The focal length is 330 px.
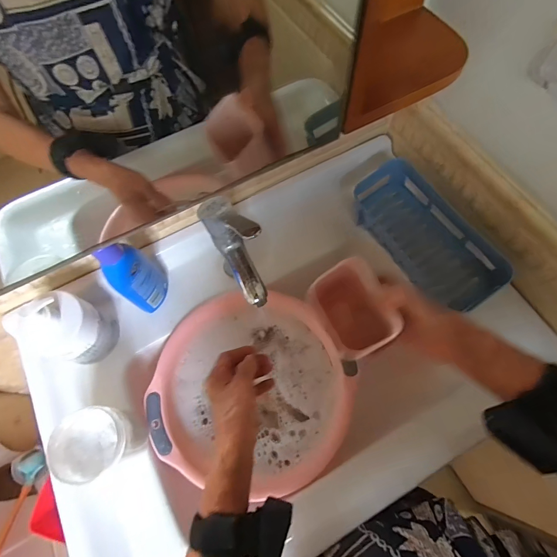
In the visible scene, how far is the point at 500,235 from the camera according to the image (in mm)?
514

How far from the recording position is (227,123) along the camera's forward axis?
1.515ft

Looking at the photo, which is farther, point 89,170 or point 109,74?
point 109,74

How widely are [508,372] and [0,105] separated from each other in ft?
2.396

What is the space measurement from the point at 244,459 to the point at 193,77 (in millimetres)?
704

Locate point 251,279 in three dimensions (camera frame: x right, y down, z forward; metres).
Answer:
(-0.037, 0.002, 0.454)

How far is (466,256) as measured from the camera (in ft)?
1.812

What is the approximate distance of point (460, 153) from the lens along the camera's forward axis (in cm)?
50.5

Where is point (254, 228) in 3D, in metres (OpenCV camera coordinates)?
(-0.027, -0.056, 0.372)

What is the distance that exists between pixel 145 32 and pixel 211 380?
0.556 meters

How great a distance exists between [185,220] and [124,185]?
10.2cm

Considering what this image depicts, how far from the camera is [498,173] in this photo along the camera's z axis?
46.6cm

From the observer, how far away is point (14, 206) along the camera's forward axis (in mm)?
572

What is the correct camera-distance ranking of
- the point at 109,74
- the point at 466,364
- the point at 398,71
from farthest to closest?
the point at 109,74 → the point at 398,71 → the point at 466,364

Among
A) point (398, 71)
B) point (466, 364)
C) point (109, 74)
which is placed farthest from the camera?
point (109, 74)

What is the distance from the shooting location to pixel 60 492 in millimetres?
423

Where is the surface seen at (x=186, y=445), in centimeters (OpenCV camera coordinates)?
(-13.2, 24.0, 47.9)

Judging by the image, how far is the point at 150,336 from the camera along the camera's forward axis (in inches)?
21.60

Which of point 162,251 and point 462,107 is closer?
point 462,107

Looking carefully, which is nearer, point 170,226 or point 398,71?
point 398,71

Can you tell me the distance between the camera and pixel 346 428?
0.482 metres

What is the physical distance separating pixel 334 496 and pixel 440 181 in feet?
1.686

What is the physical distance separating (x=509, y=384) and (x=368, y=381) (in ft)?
0.650
